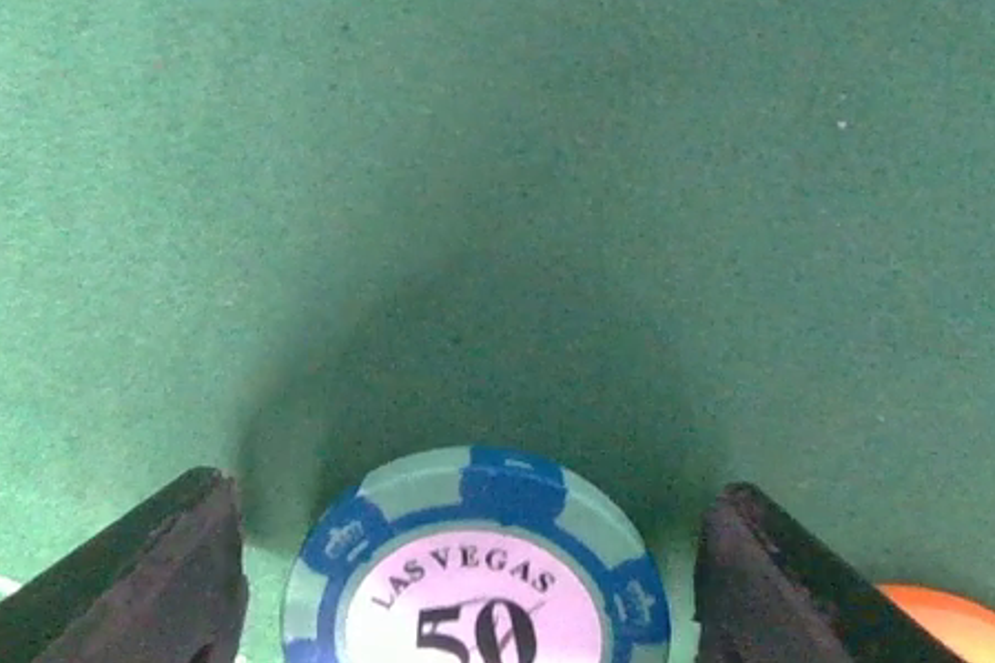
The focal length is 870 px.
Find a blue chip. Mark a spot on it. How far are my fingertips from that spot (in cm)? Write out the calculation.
Where the fingertips would meet: at (478, 526), depth ≈ 9.5 cm
Blue chip: at (475, 606), depth ≈ 8.6 cm
Ahead = object depth - fingertip depth = 8.6 - 9.5 = -0.9 cm
Right of the fingertips ≈ 0.0 cm
Down from the fingertips ≈ 0.5 cm
Straight-line distance = sqrt(ahead^2 + right^2 + down^2) = sqrt((-0.9)^2 + 0.0^2 + 0.5^2) = 1.0 cm
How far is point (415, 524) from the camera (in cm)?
8.4
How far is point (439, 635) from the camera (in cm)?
8.7
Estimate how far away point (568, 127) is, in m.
0.09
